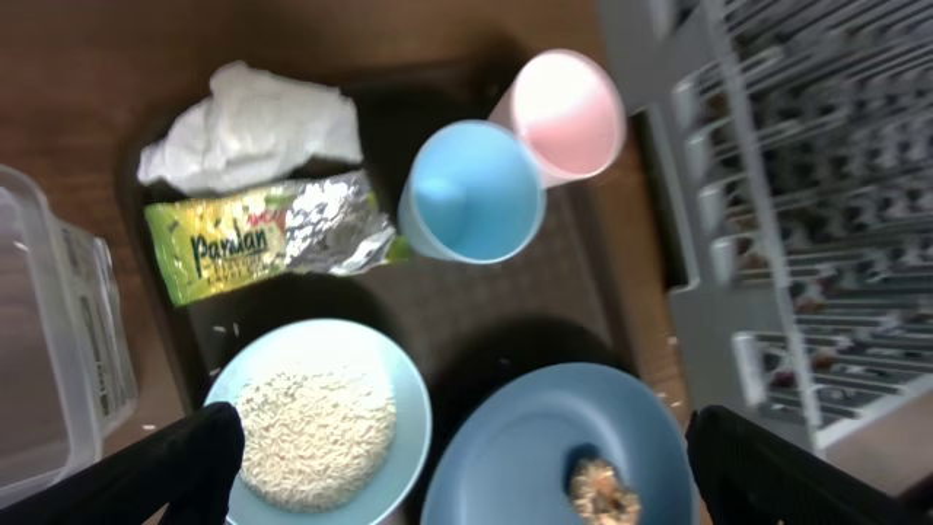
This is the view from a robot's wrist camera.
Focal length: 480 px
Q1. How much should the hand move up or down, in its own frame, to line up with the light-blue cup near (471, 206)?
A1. 1.4 inches down

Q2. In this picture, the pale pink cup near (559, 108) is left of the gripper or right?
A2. right

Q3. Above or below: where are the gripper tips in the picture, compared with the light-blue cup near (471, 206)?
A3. below

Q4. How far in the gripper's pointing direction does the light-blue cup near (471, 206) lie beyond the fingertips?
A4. 9.3 inches

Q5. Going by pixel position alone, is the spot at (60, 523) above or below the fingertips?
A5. below

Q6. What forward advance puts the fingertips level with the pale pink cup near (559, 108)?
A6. 9.7 inches

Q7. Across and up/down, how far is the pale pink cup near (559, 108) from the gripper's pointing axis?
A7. 2.3 inches right and 1.1 inches up

